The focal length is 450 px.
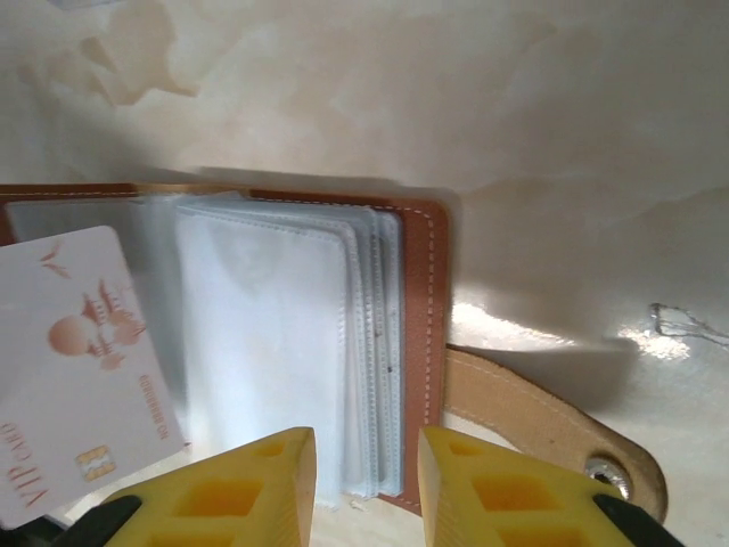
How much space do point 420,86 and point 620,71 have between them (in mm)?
40

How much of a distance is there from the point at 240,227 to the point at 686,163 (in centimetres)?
10.1

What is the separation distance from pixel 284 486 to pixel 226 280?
7.5cm

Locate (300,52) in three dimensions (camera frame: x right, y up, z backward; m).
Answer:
(-0.016, 0.056, -0.110)

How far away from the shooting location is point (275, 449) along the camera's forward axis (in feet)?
0.262

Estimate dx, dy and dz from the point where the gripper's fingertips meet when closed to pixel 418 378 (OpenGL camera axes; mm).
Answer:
(14, 7, -32)

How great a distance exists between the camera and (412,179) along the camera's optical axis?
11.0cm

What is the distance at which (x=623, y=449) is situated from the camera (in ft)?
0.362

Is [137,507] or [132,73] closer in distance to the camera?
[137,507]

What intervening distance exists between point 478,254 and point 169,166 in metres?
0.100

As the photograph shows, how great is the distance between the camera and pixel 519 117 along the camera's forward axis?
9.5 cm

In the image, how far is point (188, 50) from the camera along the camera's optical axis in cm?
12.3

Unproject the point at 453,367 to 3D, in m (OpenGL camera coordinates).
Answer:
(0.024, -0.024, -0.122)

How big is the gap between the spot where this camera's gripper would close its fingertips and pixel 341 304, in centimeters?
3.7

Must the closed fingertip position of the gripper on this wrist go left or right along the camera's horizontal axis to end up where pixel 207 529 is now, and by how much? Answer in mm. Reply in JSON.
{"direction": "left", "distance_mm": 21}

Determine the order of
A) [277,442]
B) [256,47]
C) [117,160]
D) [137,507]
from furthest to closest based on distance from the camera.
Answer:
[117,160] → [256,47] → [277,442] → [137,507]

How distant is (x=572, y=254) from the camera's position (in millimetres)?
101

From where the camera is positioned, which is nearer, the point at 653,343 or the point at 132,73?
the point at 653,343

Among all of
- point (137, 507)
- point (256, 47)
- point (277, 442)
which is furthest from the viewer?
point (256, 47)

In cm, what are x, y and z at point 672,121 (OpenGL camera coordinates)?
(5.9, 3.0, -8.5)

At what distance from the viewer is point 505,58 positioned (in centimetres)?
9.2

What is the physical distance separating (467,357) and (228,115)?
3.70 inches

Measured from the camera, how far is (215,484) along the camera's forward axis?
7.0 cm

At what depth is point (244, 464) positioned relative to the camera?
7.2 cm

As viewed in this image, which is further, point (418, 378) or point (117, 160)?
point (117, 160)

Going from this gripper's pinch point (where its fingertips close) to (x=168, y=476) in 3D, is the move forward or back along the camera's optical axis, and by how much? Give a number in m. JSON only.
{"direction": "back", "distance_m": 0.025}

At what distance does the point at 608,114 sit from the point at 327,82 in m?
0.064
